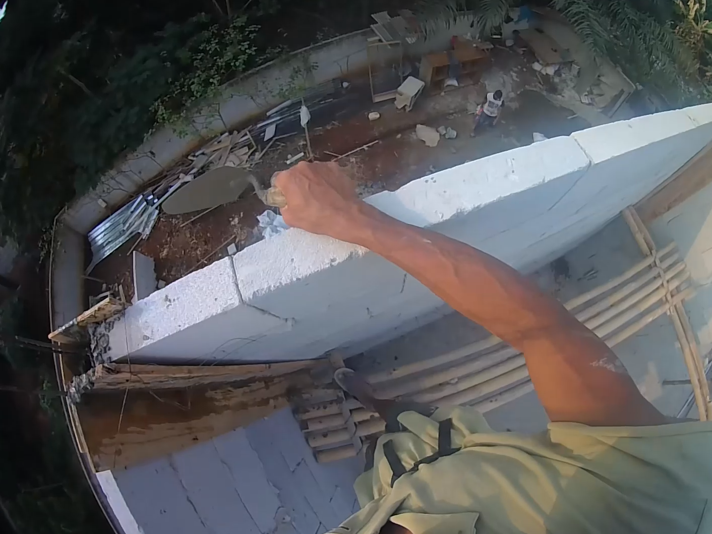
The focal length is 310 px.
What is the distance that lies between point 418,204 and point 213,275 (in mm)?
300

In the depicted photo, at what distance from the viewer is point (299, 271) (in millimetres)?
393

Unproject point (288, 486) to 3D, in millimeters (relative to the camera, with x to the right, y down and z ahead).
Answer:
(-288, 817, 935)

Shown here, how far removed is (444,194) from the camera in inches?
15.93

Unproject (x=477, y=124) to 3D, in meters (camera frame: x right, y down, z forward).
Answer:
(3.244, -3.929, 7.418)

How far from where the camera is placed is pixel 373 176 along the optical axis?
6861mm

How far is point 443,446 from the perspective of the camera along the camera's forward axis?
477 millimetres

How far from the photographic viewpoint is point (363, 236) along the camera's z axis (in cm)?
35.4

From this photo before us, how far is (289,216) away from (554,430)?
0.376 meters

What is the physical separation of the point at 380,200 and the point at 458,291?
166 millimetres

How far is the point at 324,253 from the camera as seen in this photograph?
15.59 inches

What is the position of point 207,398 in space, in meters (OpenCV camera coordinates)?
(-0.440, 0.376, 0.768)

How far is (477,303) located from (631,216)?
214.8 centimetres

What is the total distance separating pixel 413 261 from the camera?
33.8cm

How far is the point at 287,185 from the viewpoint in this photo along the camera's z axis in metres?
0.375

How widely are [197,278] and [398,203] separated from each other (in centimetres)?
30.4

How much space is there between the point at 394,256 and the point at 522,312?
0.152 meters

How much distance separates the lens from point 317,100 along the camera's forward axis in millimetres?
7221
